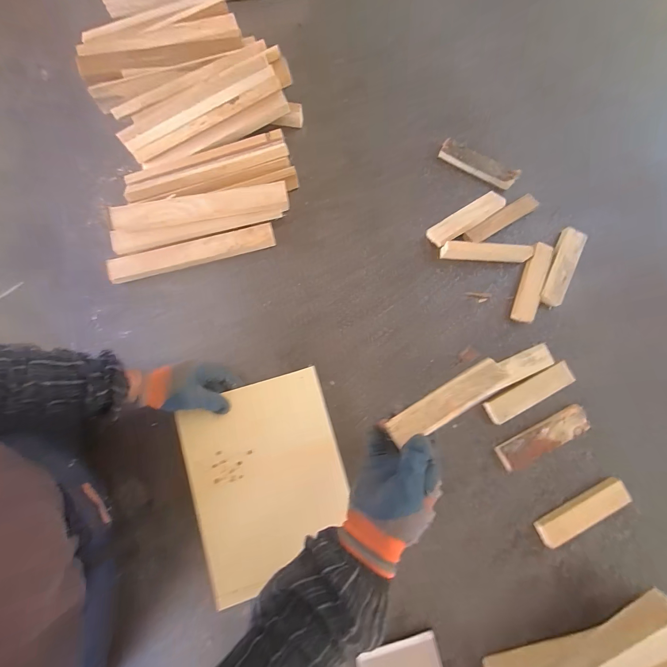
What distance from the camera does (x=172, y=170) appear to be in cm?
58.5

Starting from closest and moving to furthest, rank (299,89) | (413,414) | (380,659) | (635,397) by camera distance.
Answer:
(413,414)
(380,659)
(635,397)
(299,89)

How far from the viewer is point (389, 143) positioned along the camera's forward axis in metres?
0.648

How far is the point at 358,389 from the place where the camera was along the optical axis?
55.0 centimetres

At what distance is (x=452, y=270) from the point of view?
1.954ft

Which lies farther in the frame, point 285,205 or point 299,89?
point 299,89

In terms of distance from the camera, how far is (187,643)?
0.469 meters

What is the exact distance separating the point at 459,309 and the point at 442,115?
16.38 inches

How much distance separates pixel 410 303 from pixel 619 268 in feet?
1.382

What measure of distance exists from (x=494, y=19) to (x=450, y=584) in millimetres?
1120

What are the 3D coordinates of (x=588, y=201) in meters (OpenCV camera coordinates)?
(0.509, -0.264, 0.632)

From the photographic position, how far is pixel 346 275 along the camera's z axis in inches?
23.11

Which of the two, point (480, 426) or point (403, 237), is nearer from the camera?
point (480, 426)

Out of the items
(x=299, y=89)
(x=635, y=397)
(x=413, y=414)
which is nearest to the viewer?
(x=413, y=414)

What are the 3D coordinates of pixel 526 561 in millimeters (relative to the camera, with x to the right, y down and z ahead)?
(306, 362, 502)

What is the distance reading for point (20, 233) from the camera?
1.680m

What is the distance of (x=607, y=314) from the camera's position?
0.586m

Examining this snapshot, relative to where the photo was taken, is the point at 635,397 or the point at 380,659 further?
the point at 635,397

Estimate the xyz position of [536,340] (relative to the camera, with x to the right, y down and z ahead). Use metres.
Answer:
(0.365, 0.012, 0.569)

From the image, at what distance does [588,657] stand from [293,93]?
1.027 m

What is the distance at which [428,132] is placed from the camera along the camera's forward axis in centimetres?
65.3

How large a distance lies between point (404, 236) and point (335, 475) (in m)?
0.450

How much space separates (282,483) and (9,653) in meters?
0.331
